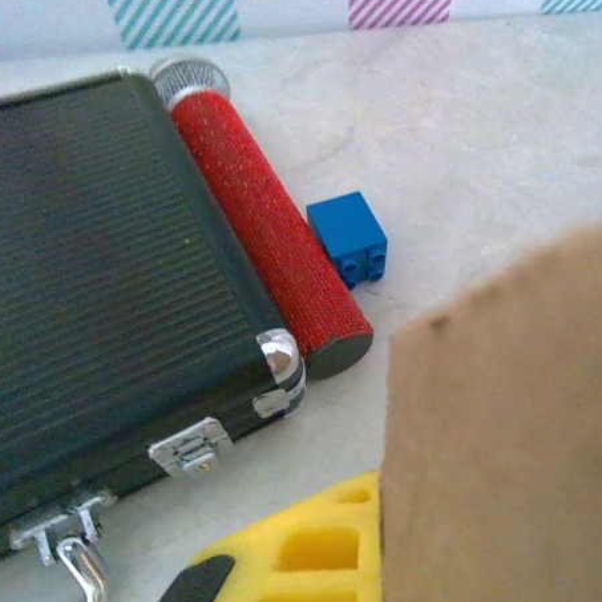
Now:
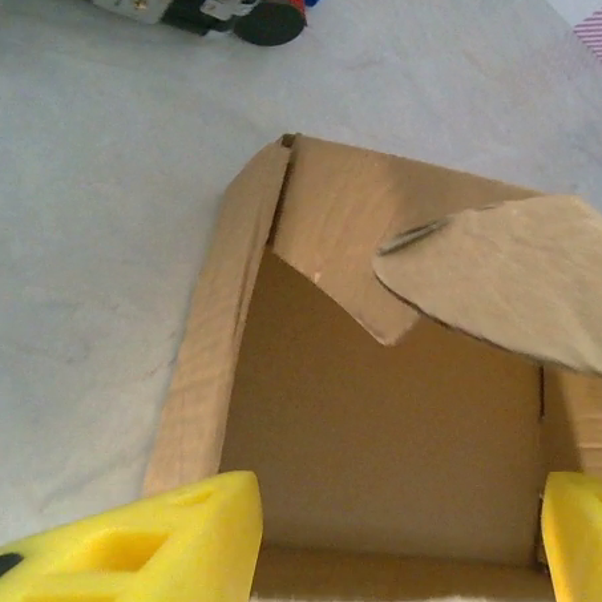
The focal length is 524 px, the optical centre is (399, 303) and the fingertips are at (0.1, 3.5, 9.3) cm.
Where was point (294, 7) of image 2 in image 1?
[346, 336]
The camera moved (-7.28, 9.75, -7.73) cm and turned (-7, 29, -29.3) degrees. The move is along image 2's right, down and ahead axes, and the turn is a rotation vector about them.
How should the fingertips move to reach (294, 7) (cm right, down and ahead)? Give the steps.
Match in image 1: (346, 336)
Lens distortion: small
With the camera's turn undone = (346, 336) rotated by (7, -29, 29.3) degrees = (54, 159)
Shift in x = 54 - 294 = -240 px
Pixels from centre = 54 - 399 = -345 px
Depth = (focal length × move right - pixels from centre × move ahead) / shift = (524 × (-7.28) - (-345) × (-7.73)) / (-240) = (-3814.72 - 2666.85) / (-240) = -6481.57 / (-240) = 27.0 cm
Right of the camera ≈ -5.5 cm
Down from the camera ≈ -15.4 cm
Offset = (right, down, depth) - fingertips = (-5.5, -15.4, 27.0) - (0.1, 3.5, 9.3) = (-5.6, -18.9, 17.7) cm
Between the fingers? no
